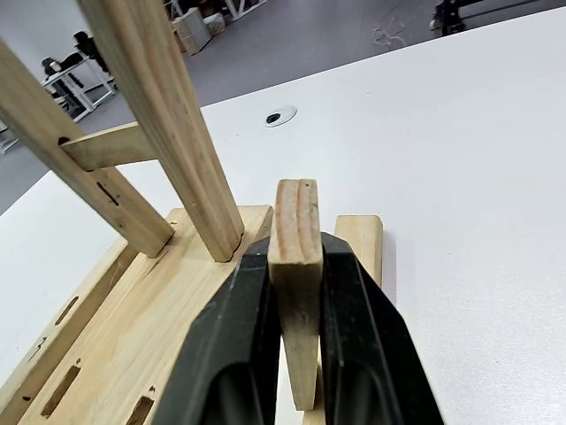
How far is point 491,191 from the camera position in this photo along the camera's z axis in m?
0.213

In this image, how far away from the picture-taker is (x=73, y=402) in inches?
7.86

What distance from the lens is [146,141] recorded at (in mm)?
176

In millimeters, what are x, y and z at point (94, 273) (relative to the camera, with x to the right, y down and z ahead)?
(-225, 54, 302)

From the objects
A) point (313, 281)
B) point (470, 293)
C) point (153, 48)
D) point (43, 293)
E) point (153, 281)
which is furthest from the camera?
point (43, 293)

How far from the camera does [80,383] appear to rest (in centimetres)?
20.8

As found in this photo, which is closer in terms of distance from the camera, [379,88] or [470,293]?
[470,293]

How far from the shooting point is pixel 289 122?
0.399 meters

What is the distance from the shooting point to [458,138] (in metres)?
0.259

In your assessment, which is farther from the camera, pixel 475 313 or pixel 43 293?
pixel 43 293

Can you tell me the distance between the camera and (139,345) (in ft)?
0.686

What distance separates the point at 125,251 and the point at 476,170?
14.63 inches

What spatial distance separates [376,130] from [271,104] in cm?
22.3

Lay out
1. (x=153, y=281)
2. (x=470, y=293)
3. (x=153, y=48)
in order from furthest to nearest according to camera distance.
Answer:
(x=153, y=281), (x=470, y=293), (x=153, y=48)

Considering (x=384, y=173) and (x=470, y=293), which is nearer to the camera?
(x=470, y=293)

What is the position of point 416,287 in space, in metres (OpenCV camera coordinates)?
(0.085, 0.043, 0.188)

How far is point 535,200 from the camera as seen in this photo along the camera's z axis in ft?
0.642

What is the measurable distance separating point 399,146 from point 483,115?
83mm

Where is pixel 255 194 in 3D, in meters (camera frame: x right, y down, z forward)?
(-0.047, -0.037, 0.322)

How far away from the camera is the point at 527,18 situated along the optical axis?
0.347 m

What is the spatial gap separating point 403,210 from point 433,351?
0.113m

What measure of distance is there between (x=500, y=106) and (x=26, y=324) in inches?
23.07
